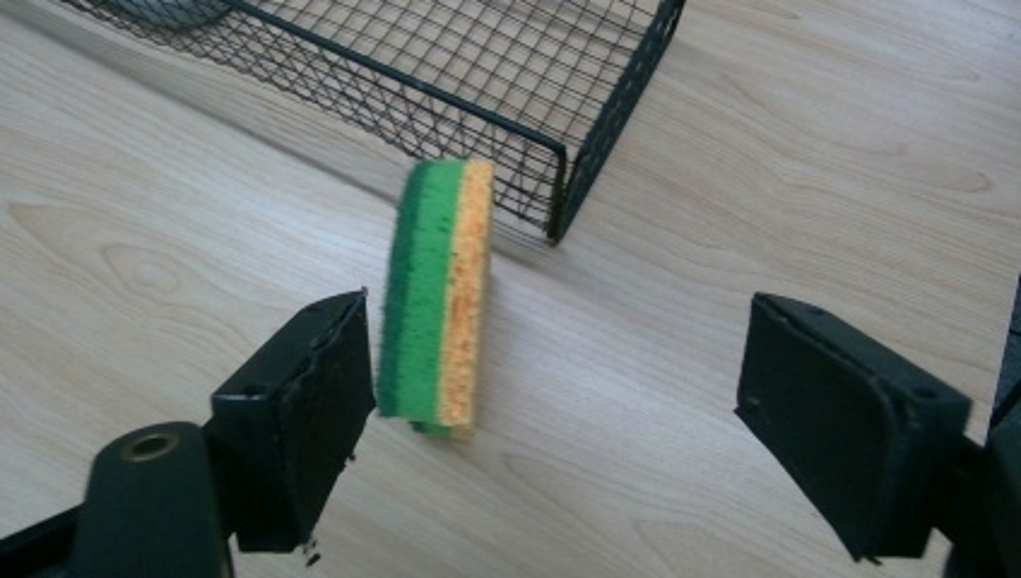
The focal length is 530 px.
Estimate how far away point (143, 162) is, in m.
0.266
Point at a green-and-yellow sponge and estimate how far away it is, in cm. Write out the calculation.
Pixel: (437, 295)
Edges: (385, 289), (483, 298)
Size in the image = sqrt((483 - 385)^2 + (298 - 289)^2) = 98 px
True size ≈ 2.6 cm
Depth = focal length * true size / size in the image = 530 * 2.6 / 98 = 14.1 cm
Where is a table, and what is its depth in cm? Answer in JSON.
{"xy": [157, 217], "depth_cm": 25.6}
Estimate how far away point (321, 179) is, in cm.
26.1
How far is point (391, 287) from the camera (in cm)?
14.0
